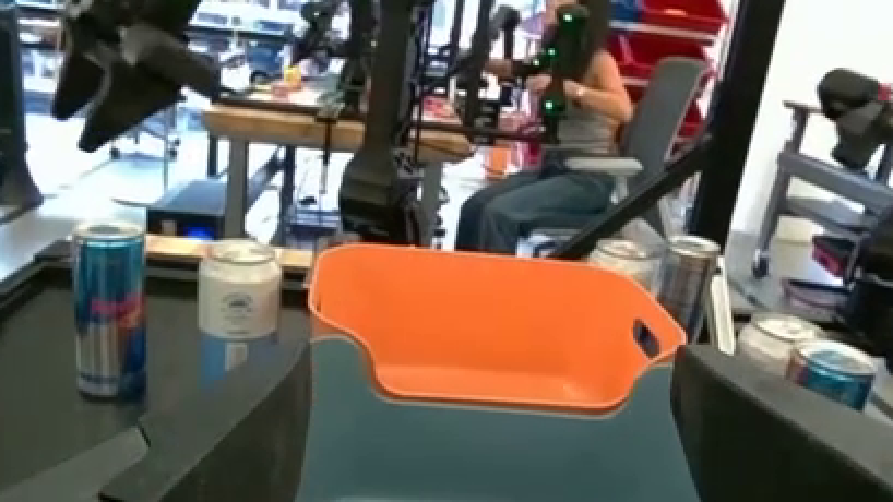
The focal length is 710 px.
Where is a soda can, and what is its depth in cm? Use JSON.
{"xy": [110, 241], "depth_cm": 53.2}
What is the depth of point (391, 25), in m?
0.711
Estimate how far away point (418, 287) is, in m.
0.601
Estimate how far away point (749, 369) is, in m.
0.092
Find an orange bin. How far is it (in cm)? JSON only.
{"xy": [483, 328], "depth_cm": 62.7}
